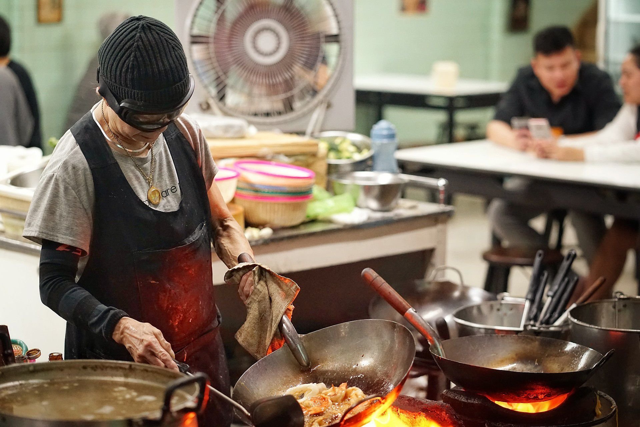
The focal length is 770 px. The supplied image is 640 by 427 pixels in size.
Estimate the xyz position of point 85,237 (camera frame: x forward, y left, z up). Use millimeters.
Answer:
(1562, 472, -49)

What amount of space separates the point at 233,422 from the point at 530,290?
3.30 feet

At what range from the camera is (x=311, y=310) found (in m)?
2.96

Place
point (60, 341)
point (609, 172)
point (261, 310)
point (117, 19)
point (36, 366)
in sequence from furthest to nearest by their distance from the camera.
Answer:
point (117, 19) > point (609, 172) > point (60, 341) > point (261, 310) > point (36, 366)

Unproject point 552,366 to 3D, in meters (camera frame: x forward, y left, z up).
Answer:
(1.86, -0.56, -0.37)

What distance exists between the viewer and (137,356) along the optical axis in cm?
143

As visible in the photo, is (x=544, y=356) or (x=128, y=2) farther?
(x=128, y=2)

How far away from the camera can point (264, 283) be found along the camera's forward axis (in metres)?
1.71

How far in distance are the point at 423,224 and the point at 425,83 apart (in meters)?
4.87

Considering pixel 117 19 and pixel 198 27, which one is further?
pixel 117 19

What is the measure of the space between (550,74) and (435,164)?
96 cm

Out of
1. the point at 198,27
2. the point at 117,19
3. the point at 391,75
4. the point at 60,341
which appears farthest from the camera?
the point at 391,75

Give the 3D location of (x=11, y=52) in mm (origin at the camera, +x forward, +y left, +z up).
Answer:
(5902, 2351, 1226)

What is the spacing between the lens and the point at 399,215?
3.04 metres

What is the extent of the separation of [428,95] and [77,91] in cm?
309

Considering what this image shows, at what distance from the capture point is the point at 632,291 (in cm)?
501

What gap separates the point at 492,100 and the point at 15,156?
17.4 ft

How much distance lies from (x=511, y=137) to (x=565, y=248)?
1.67 meters

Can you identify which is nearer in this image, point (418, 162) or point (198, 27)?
point (198, 27)

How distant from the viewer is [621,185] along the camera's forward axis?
366 centimetres

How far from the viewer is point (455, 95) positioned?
6977 mm

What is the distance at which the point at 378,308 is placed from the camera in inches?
96.1

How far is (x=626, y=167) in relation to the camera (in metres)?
4.05
